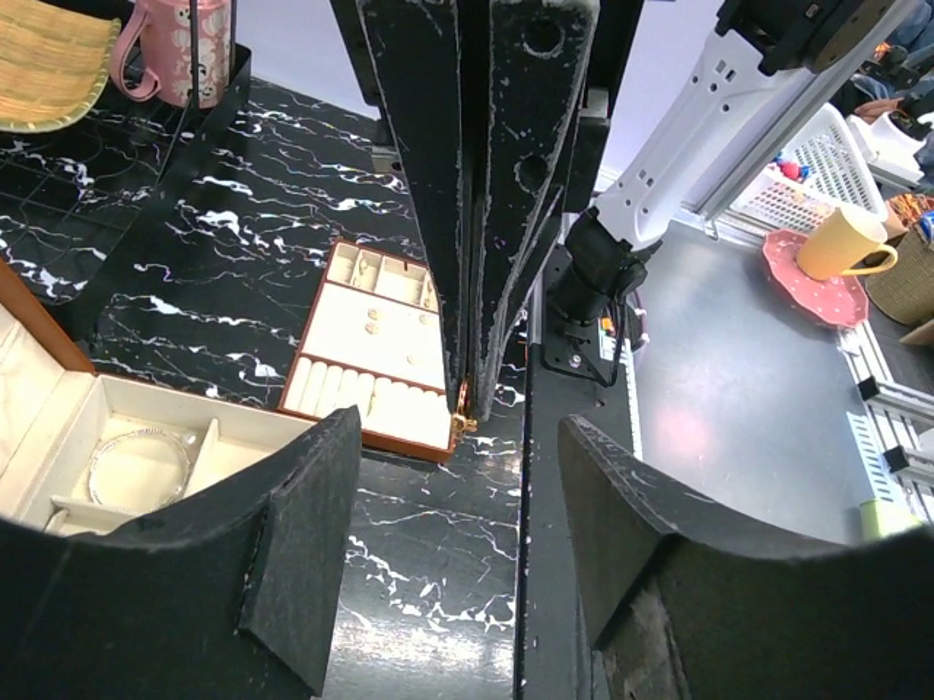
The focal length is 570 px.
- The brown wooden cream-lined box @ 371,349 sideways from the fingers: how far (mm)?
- 92 mm left
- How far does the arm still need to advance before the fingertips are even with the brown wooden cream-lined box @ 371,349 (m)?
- Approx. 0.271 m
